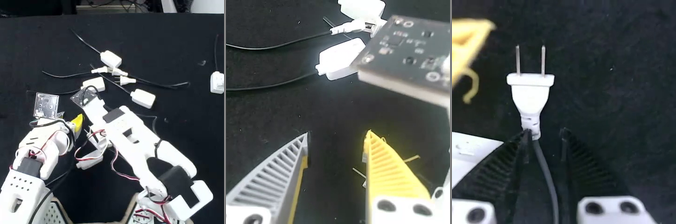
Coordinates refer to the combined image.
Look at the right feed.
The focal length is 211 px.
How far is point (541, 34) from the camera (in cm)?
10.8
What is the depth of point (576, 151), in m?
0.108
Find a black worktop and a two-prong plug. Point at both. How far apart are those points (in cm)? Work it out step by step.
Black worktop: pixel (625, 70), depth ≈ 11.3 cm
Two-prong plug: pixel (530, 88), depth ≈ 11.0 cm
Gap in the image plane ≈ 5.1 cm
Depth gap = 11.3 - 11.0 = 0.3 cm
Total distance = √(gap in the image plane² + depth gap²) = √(5.1² + 0.3²) = 5.1 cm
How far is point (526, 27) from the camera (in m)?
0.107
